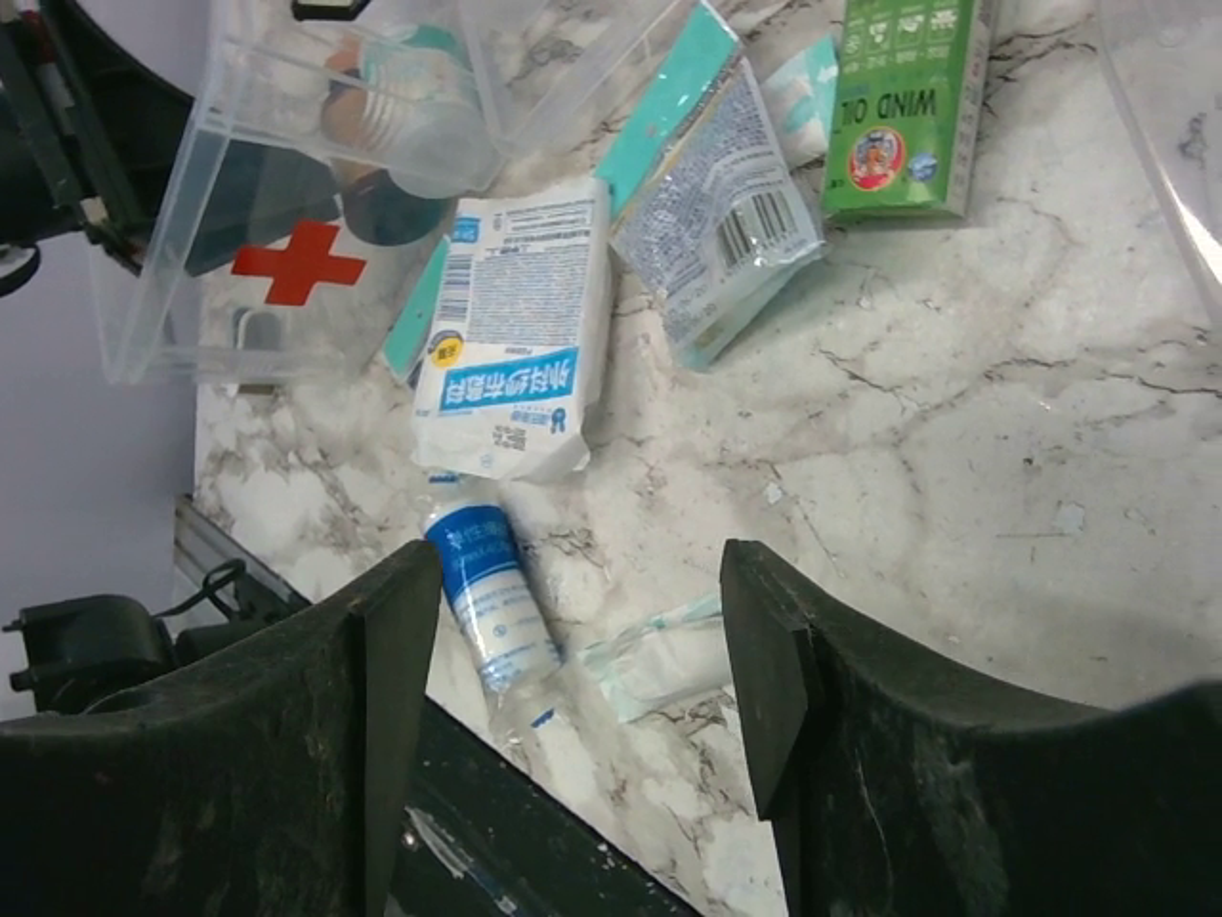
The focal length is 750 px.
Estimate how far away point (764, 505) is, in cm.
23.6
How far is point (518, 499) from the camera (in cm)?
32.9
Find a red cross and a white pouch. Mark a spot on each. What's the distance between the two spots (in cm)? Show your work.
Red cross: at (302, 266), depth ≈ 33.9 cm
White pouch: at (516, 354), depth ≈ 28.8 cm
Difference across the image ≈ 11.4 cm
Depth difference = 33.9 - 28.8 = 5.1 cm
Total distance = √(difference across the image² + depth difference²) = √(11.4² + 5.1²) = 12.5 cm
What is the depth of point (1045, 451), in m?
0.178
